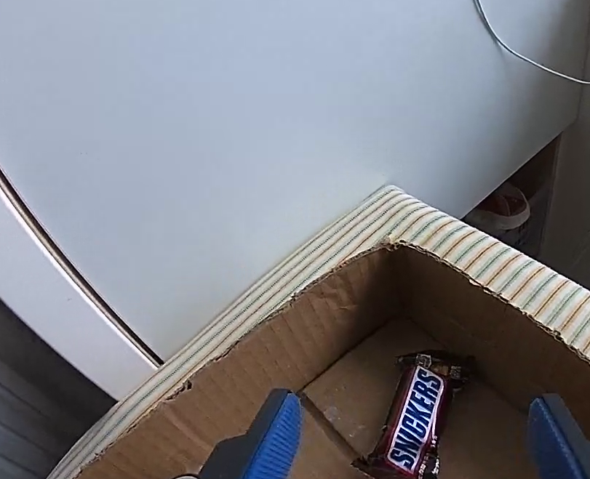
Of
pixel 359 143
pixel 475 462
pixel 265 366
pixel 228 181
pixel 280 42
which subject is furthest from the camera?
pixel 359 143

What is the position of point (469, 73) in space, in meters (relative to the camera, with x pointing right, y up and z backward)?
(0.151, 0.156, -0.369)

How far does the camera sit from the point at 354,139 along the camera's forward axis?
13.02 inches

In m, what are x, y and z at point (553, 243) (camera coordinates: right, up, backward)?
(0.468, -0.001, -0.721)

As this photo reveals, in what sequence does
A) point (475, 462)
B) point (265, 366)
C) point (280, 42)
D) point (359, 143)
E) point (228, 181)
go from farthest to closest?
point (359, 143) > point (228, 181) > point (280, 42) > point (265, 366) > point (475, 462)

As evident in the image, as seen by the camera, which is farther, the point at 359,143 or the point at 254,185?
the point at 359,143

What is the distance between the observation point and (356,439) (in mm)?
216

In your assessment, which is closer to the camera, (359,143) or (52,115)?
(52,115)

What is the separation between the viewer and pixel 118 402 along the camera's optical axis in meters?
0.29

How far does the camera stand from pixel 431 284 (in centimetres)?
22.4

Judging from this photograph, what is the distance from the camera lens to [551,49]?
0.42 m

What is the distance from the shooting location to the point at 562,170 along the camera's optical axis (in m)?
0.62

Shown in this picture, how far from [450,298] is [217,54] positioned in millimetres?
184

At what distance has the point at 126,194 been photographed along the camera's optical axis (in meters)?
0.24

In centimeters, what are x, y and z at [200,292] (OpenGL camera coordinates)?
(-6.7, -3.5, -30.8)

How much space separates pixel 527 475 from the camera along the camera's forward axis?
0.17 meters

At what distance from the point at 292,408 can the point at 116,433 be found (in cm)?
22.1

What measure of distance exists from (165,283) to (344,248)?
0.13 m

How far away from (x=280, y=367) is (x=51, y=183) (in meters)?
0.16

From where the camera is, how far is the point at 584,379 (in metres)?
0.15

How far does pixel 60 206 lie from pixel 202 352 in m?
0.14

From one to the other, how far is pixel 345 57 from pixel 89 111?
169 mm

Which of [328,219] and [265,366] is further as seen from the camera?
[328,219]
